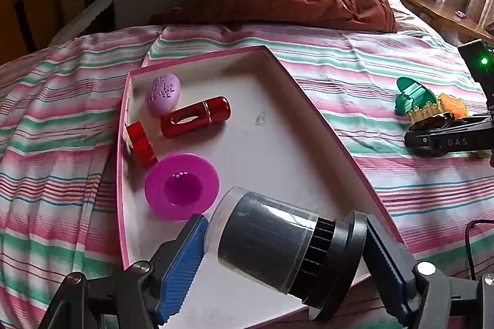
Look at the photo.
Prompt: Would the magenta flanged cup need a longer hook than the grey cylindrical jar to pull it in to the camera? Answer in JSON.
Response: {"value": "yes"}

Prompt: Suppose the small red block located at (141,143) gets towed away from the grey cylindrical jar. Which side of the small red block located at (141,143) is at the back, right or left? Answer in JSON.
Response: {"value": "right"}

Prompt: If the gripper traveled in a straight line from the camera to each object, which trip would be shorter, the lilac egg located at (164,95) or the grey cylindrical jar? Answer in JSON.
Response: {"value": "the grey cylindrical jar"}

Prompt: Is it true that the small red block located at (141,143) is anywhere but the right half of the image? Answer in JSON.
Response: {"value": "yes"}

Prompt: To make the grey cylindrical jar's bounding box enclose the magenta flanged cup as well, do you extend it on the left or right side? Answer in JSON.
Response: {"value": "left"}

